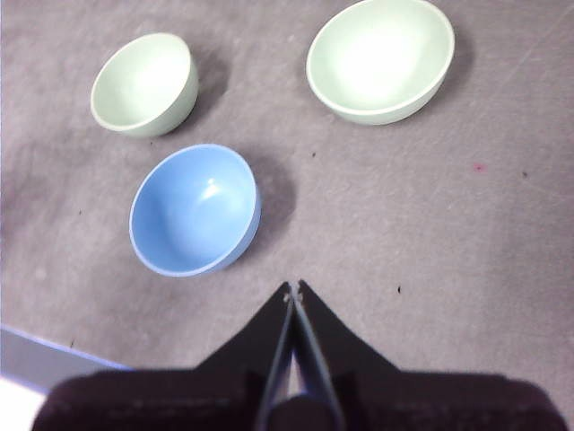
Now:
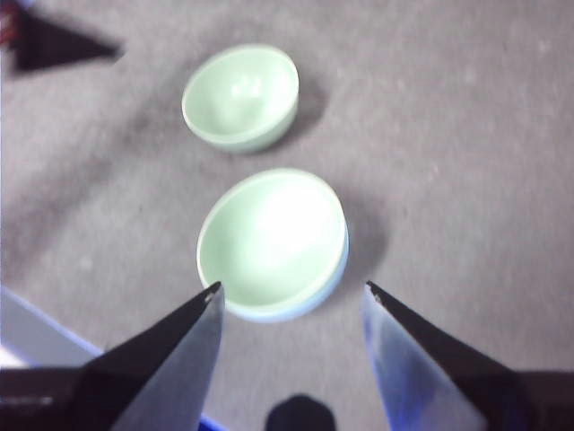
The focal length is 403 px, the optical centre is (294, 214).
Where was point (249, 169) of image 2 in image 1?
[171, 151]
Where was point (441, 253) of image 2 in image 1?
[348, 181]
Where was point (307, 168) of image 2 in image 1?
[221, 136]
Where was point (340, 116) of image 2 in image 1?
[243, 81]
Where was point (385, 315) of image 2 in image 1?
on the gripper
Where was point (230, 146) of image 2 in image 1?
[141, 133]
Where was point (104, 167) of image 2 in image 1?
[40, 183]
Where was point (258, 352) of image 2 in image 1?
[205, 310]
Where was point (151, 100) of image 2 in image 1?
[71, 111]
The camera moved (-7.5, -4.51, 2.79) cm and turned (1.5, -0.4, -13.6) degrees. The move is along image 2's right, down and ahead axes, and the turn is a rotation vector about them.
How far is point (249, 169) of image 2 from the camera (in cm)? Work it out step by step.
In image 1: (171, 151)
Lens distortion: small
Corrected for the turn = (171, 151) rotated by (-1.5, 0.4, 13.6) degrees = (191, 135)
Parallax in x = 191 − 249 = -58 px
Pixels from centre = 191 − 294 = -103 px
Depth = (focal length × move right − pixels from centre × move ahead) / parallax = (403 × (-7.5) − (-103) × 2.79) / (-58) = (-3022.5 − (-287.37)) / (-58) = -2735.13 / (-58) = 47.2 cm
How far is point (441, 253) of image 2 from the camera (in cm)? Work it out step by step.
In image 1: (348, 181)
Lens distortion: small
Corrected for the turn = (348, 181) rotated by (-1.5, 0.4, 13.6) degrees = (356, 205)
Parallax in x = 356 − 441 = -85 px
Pixels from centre = 356 − 294 = 62 px
Depth = (focal length × move right − pixels from centre × move ahead) / parallax = (403 × (-7.5) − 62 × 2.79) / (-85) = (-3022.5 − 172.98) / (-85) = -3195.48 / (-85) = 37.6 cm
